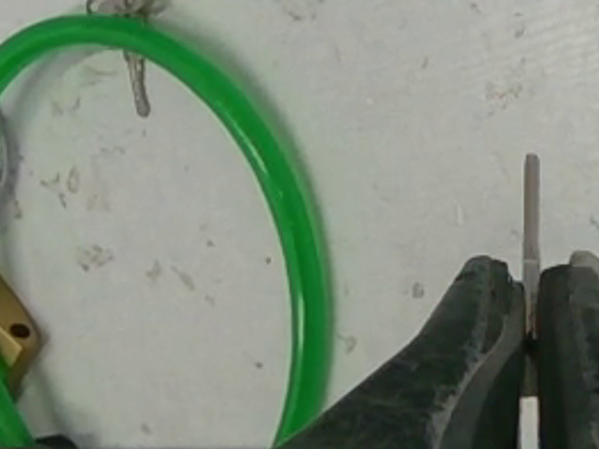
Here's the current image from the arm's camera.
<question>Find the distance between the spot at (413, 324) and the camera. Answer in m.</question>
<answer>approx. 0.348 m</answer>
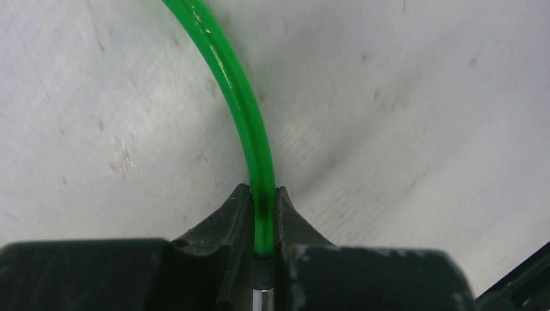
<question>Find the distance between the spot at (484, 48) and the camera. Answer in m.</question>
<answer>approx. 0.146 m</answer>
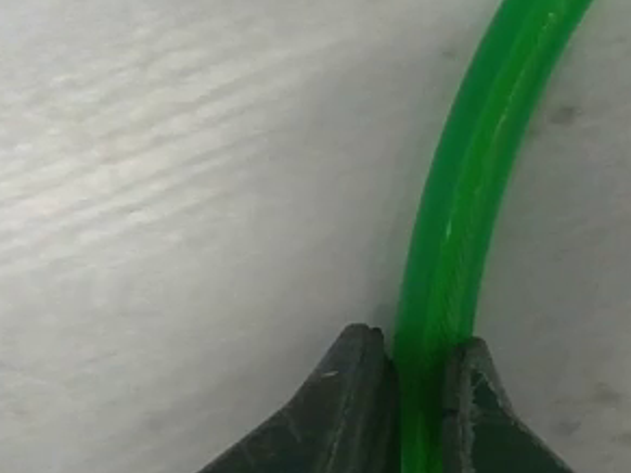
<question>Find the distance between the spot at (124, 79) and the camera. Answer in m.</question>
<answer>approx. 0.149 m</answer>
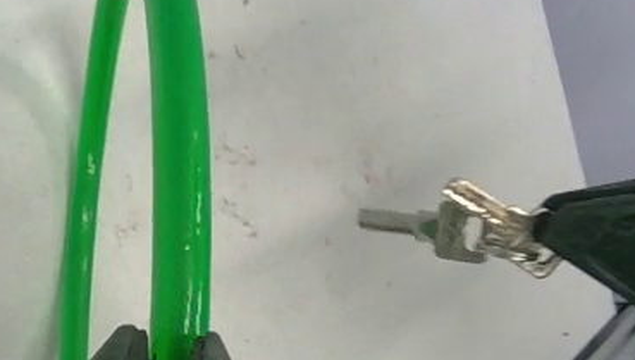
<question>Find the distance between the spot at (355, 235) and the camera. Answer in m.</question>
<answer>approx. 0.456 m</answer>
